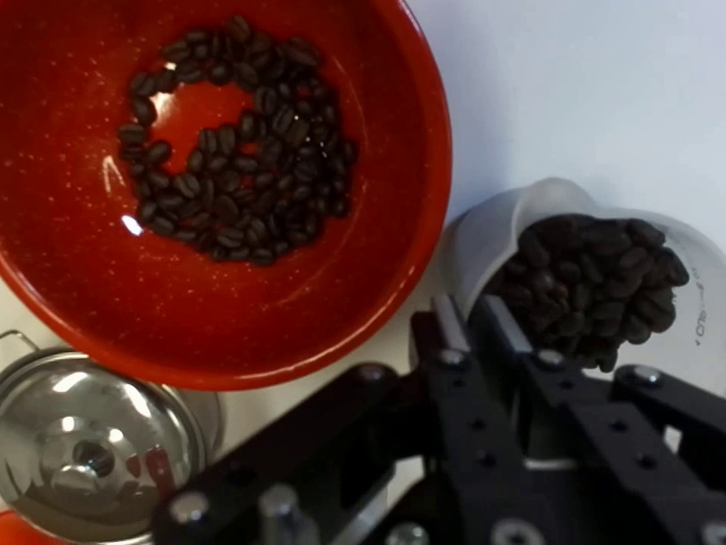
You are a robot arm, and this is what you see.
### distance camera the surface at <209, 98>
approx. 21.8 cm

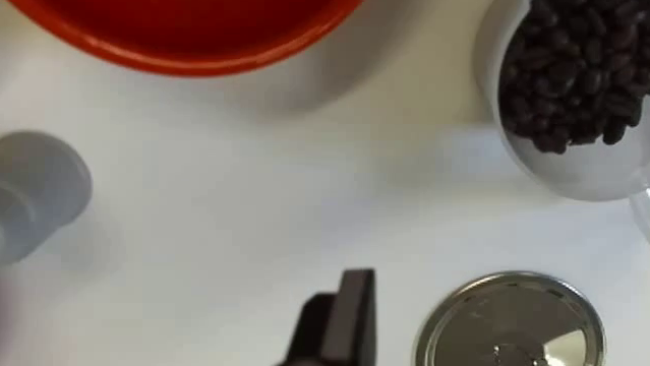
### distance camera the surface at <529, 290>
approx. 35.5 cm

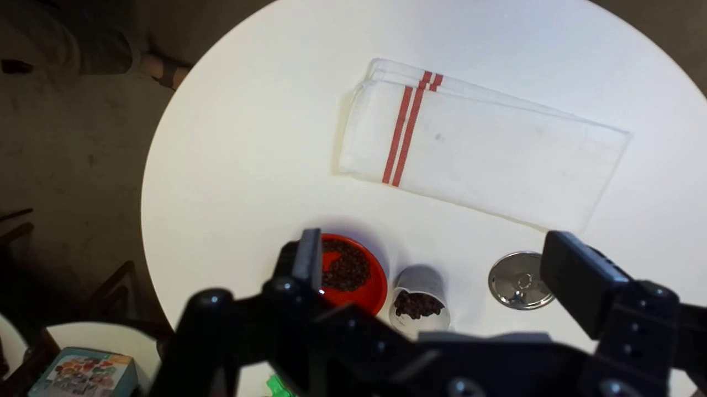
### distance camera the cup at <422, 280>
approx. 57.0 cm

